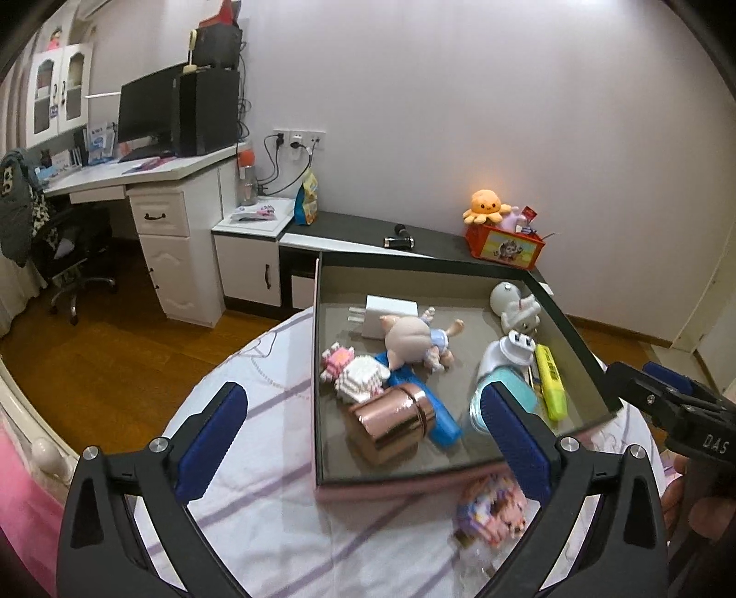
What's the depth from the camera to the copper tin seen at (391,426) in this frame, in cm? 17.1 cm from the camera.
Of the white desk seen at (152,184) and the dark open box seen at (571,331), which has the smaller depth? Pretty sure it's the dark open box.
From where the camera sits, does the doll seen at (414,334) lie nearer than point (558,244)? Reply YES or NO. YES
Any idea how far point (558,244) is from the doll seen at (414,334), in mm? They're about 1520 mm apart.
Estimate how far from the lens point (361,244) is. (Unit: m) Looks like 1.105 m.
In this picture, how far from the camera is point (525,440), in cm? 7.0 cm or so.
